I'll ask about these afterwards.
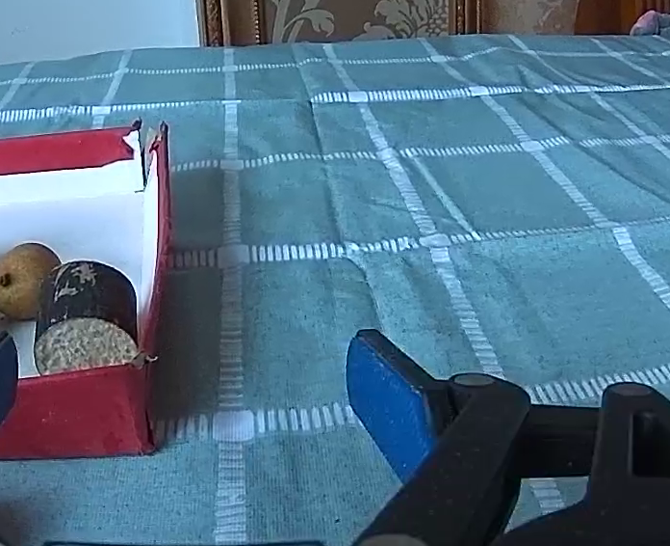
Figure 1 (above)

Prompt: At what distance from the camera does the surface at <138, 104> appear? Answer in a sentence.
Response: The camera sees the surface at <138, 104> at a depth of 49.5 cm.

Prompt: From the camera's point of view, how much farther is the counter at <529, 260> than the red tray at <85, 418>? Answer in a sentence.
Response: Measured from the camera, the counter at <529, 260> sits behind the red tray at <85, 418> by 11.4 cm.

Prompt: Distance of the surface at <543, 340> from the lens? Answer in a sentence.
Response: The surface at <543, 340> has a depth from the camera of 26.1 cm.

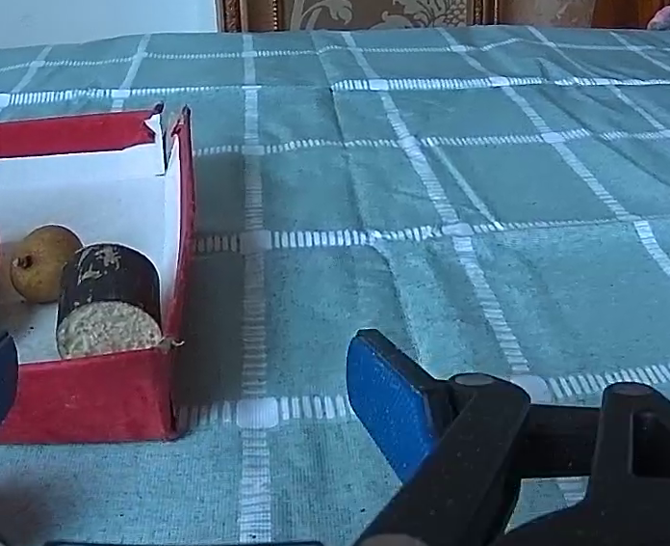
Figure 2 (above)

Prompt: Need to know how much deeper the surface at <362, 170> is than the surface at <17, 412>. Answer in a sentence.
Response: The front-to-back separation from the surface at <17, 412> back to the surface at <362, 170> is 18.5 cm.

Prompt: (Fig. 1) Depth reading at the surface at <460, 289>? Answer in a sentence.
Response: The camera is separated from the surface at <460, 289> by 29.0 cm.

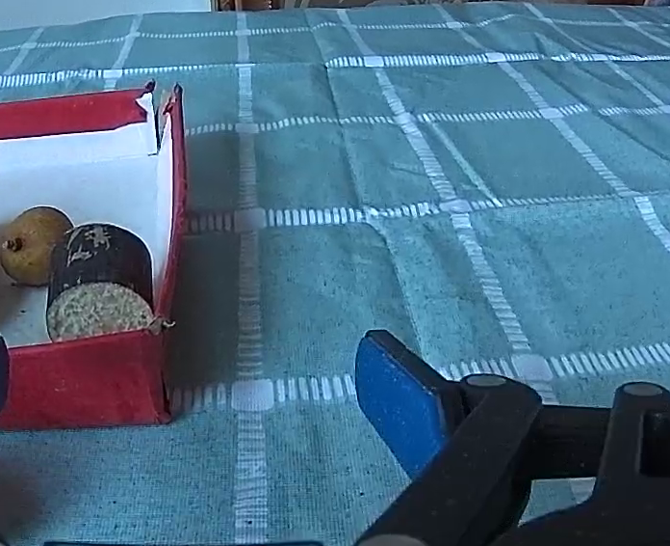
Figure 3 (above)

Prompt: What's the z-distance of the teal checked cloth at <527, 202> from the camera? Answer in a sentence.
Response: The teal checked cloth at <527, 202> sits 31.8 cm from the camera.

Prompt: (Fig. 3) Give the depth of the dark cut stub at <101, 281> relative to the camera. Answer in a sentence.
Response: Measured from the camera, the dark cut stub at <101, 281> is 20.6 cm away.

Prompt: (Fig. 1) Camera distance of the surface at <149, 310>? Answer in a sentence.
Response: The camera sees the surface at <149, 310> at a depth of 21.6 cm.

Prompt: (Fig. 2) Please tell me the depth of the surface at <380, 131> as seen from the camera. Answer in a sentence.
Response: The camera is separated from the surface at <380, 131> by 42.1 cm.

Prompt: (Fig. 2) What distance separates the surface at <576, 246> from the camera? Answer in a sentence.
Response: Measured from the camera, the surface at <576, 246> is 31.0 cm away.

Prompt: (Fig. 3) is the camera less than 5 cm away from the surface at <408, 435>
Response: No

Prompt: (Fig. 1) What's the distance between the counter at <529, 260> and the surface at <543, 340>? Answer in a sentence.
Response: A straight line from the counter at <529, 260> to the surface at <543, 340> would be 5.7 cm long.

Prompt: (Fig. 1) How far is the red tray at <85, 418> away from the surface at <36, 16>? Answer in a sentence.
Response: The red tray at <85, 418> and the surface at <36, 16> sit about 77.8 cm from each other.

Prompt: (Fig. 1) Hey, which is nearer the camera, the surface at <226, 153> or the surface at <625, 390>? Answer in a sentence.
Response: Between the surface at <226, 153> and the surface at <625, 390>, the lens is nearest to the surface at <625, 390>.

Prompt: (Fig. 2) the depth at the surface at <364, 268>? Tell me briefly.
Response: The depth of the surface at <364, 268> is 29.3 cm.

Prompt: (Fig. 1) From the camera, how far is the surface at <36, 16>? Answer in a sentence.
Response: In camera coordinates, the surface at <36, 16> has a depth of 81.1 cm.

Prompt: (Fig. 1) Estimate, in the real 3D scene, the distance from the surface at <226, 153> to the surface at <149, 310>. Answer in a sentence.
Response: distance from the surface at <226, 153> to the surface at <149, 310> is roughly 21.5 cm

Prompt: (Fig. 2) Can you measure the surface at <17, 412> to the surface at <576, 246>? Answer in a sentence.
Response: The 3D distance between the surface at <17, 412> and the surface at <576, 246> comes to 23.6 cm.

